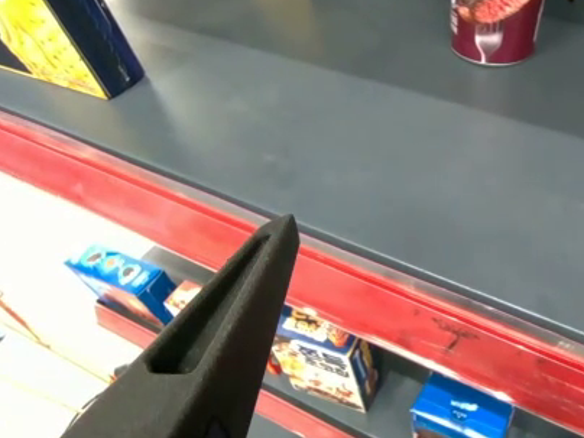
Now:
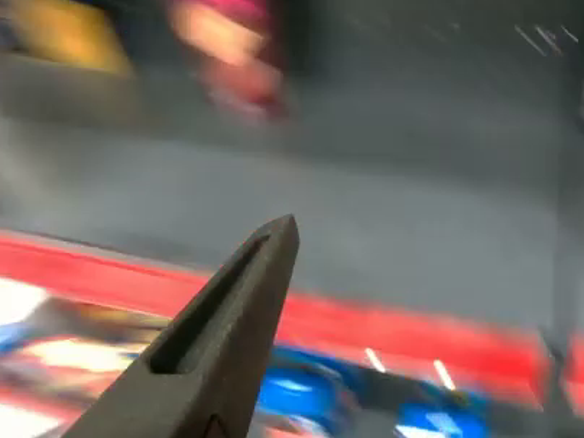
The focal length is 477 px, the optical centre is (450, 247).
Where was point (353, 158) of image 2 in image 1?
out of view
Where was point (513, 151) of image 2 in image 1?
out of view
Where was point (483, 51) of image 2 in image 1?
out of view
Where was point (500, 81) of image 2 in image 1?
out of view
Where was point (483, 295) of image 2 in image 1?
out of view
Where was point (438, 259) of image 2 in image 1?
out of view
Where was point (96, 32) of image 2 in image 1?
out of view
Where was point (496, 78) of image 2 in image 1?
out of view
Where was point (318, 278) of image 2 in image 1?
out of view
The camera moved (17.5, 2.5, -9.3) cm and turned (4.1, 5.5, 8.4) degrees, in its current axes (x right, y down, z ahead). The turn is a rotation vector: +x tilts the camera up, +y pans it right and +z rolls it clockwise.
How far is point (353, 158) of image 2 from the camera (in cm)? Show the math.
Same point in image 1: out of view, so can't triangulate
Depth: about 43.9 cm
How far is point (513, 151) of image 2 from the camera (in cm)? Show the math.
Same point in image 1: out of view, so can't triangulate
Depth: about 45.7 cm
